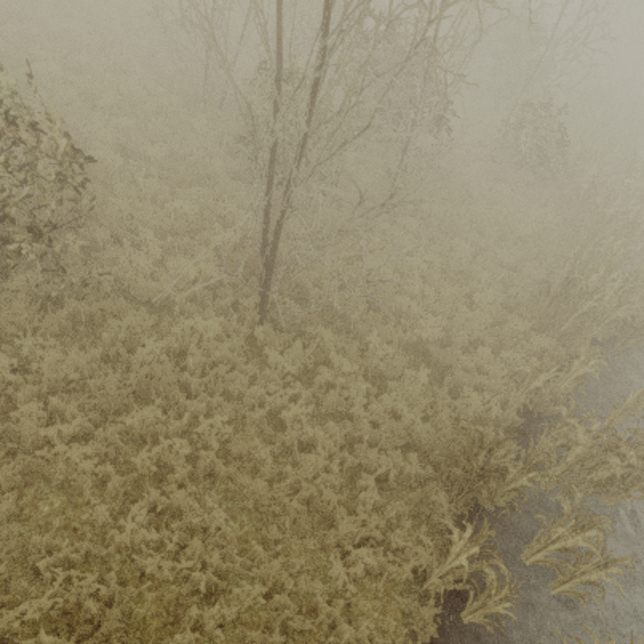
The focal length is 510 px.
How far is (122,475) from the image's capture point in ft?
22.2

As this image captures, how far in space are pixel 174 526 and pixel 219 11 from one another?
11.6m

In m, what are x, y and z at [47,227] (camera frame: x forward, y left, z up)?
(7.10, 3.64, 1.23)

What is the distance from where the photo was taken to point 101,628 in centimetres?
502

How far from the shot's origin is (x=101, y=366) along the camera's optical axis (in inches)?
306

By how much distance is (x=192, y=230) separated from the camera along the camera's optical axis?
35.8ft

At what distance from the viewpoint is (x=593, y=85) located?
3050 cm

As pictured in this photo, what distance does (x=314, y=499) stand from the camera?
23.3 ft

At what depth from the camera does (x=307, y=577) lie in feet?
20.3

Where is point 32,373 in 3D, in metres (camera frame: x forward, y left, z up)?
(7.51, 4.09, -0.75)

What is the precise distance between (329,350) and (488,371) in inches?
135

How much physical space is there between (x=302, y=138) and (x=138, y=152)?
6600 mm

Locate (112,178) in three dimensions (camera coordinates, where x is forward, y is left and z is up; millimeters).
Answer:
(10652, 4167, 2854)

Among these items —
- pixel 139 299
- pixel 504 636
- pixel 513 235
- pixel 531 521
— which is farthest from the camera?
pixel 513 235

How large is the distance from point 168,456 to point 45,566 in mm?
1815

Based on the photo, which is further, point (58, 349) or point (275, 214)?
point (275, 214)

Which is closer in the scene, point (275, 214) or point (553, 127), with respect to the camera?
point (275, 214)

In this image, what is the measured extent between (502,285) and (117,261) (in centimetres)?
894

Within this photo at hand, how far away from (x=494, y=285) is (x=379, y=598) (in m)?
8.06

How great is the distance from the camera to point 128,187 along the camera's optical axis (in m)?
11.3

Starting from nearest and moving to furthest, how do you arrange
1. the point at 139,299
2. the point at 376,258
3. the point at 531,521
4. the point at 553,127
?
the point at 531,521
the point at 139,299
the point at 376,258
the point at 553,127

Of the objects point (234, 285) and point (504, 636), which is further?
point (234, 285)

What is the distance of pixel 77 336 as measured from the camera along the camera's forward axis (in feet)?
26.5
